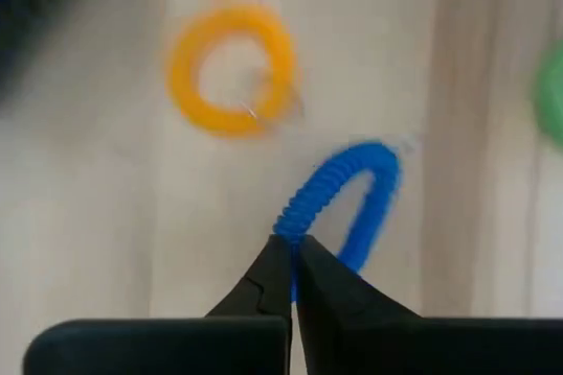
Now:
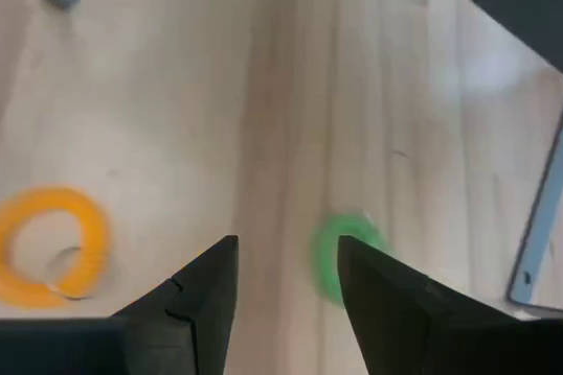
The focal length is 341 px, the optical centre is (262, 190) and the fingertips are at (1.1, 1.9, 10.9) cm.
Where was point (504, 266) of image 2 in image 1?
out of view
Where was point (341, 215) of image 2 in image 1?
out of view
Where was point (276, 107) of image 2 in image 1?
out of view
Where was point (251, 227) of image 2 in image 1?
[452, 68]
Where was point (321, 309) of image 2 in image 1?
[537, 156]
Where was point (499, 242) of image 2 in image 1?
out of view
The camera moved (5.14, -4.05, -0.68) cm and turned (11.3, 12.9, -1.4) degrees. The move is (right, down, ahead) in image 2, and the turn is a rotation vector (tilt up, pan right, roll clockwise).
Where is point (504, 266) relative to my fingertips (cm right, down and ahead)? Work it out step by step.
In image 1: out of view, so can't triangulate
Estimated depth ~ 20.5 cm
Right of the camera ~ 14.8 cm
Down from the camera ~ 4.7 cm
Offset = (right, down, depth) - fingertips = (14.8, 4.7, 20.5) - (1.1, 1.9, 10.9) = (13.7, 2.8, 9.6) cm
Between the fingers? no
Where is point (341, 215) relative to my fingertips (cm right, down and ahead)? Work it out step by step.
In image 1: out of view, so can't triangulate
Estimated depth ~ 18.3 cm
Right of the camera = (x - centre x) * depth / focal length = (341 - 262) * 18.3 / 341 = 4.2 cm
Down from the camera = (y - centre y) * depth / focal length = (215 - 190) * 18.3 / 341 = 1.3 cm
Offset = (right, down, depth) - fingertips = (4.2, 1.3, 18.3) - (1.1, 1.9, 10.9) = (3.1, -0.6, 7.4) cm
Between the fingers? no
